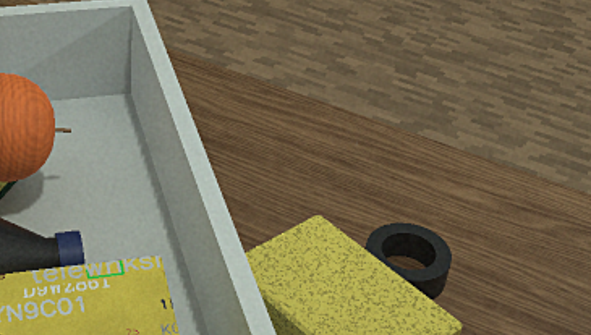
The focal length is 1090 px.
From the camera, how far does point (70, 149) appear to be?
719mm

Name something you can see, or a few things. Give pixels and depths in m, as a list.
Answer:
- sponge [350,321]: 0.574 m

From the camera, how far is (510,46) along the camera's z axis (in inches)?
105.97

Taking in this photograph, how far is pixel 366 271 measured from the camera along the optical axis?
60.6cm

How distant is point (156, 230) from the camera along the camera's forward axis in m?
0.67

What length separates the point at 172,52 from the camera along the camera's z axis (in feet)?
2.72
